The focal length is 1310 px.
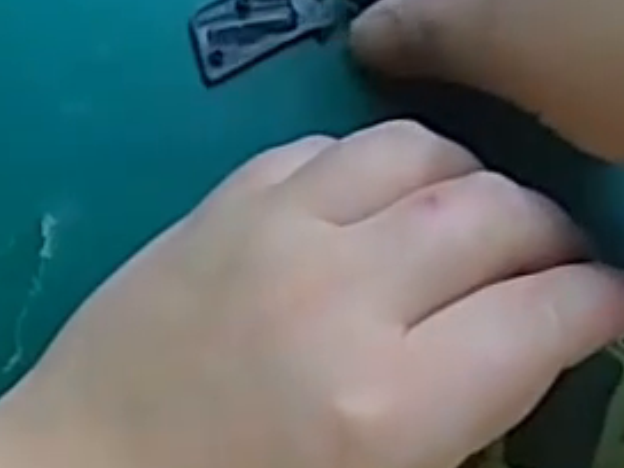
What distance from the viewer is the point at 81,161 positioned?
300mm

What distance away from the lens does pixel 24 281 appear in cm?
29.3

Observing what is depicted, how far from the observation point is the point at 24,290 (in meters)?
0.29

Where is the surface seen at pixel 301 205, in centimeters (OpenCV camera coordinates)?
(-0.2, -0.6, 25.7)

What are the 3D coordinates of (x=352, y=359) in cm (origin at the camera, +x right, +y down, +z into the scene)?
(0.7, 2.2, 23.5)

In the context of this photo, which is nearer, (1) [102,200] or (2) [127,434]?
(2) [127,434]

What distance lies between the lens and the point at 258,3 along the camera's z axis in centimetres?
31.3

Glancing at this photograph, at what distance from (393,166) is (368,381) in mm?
49

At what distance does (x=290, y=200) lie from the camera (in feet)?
0.85

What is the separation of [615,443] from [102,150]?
139 millimetres

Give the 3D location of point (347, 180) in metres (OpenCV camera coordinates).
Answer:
(0.007, -0.010, 0.260)

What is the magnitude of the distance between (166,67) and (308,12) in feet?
0.12

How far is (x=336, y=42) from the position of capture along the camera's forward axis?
31.8 centimetres

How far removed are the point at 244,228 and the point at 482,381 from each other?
55 mm

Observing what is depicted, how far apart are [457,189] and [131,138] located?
0.09m

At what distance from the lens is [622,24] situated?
24.8 cm

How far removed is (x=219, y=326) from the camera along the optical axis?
0.807 ft

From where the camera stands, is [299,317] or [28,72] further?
[28,72]

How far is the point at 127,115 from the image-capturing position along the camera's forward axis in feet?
1.00
